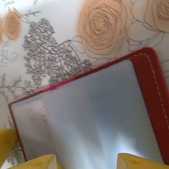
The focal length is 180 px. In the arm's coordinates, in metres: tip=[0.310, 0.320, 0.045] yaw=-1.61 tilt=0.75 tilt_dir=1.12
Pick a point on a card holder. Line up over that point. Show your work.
Card holder: pixel (157, 90)
Where the gripper would land: (114, 144)
Error right in the picture ≈ 0.026 m
Error up in the picture ≈ 0.037 m
Picture right, in the arm's axes = (cos(yaw), sin(yaw)) = (cos(-1.61), sin(-1.61)) = (-0.039, -0.999)
Picture up, in the arm's axes = (-sin(yaw), cos(yaw)) = (0.999, -0.039)
Move = error right * picture right + error up * picture up = 0.026 * (-0.039, -0.999) + 0.037 * (0.999, -0.039) = (0.036, -0.027) m
New position = tip + move = (0.310, 0.320) + (0.036, -0.027) = (0.346, 0.293) m
Length of the move = sqrt(0.036^2 + (-0.027)^2) = 0.045 m
Already lined up (within 0.02 m)? 0.045 >= 0.02, so no
